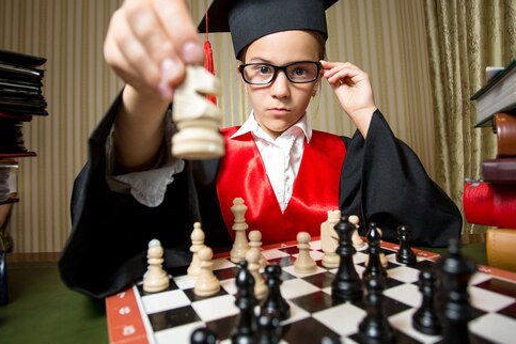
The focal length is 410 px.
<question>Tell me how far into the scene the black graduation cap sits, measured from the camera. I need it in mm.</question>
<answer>659mm</answer>
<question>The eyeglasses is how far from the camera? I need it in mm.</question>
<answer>671mm</answer>
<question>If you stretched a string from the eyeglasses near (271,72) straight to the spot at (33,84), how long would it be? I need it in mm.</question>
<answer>346mm</answer>
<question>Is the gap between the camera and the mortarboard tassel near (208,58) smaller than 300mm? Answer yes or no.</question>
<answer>no</answer>
